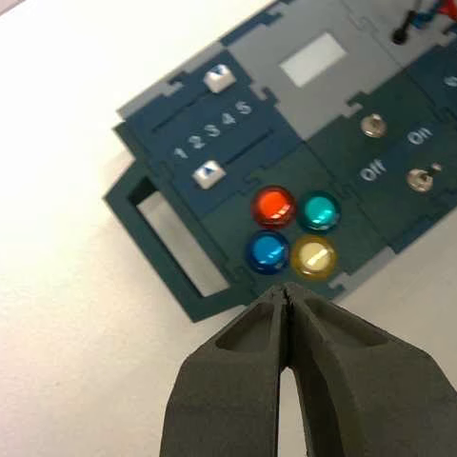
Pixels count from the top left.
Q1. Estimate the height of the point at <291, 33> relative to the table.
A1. Measured up from the table, the point at <291, 33> is at 0.087 metres.

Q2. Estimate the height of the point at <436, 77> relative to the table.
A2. Measured up from the table, the point at <436, 77> is at 0.087 metres.

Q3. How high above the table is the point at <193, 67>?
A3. Measured up from the table, the point at <193, 67> is at 0.088 metres.

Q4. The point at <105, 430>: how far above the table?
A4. Measured up from the table, the point at <105, 430> is at 0.000 metres.

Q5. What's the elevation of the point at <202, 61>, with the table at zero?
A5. The point at <202, 61> is 0.087 metres above the table.

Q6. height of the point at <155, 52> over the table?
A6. Measured up from the table, the point at <155, 52> is at 0.000 metres.

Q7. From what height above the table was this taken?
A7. The lens's height over the table is 0.387 metres.

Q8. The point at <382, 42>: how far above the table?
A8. The point at <382, 42> is 0.087 metres above the table.

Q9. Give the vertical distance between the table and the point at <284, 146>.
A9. Measured up from the table, the point at <284, 146> is at 0.088 metres.

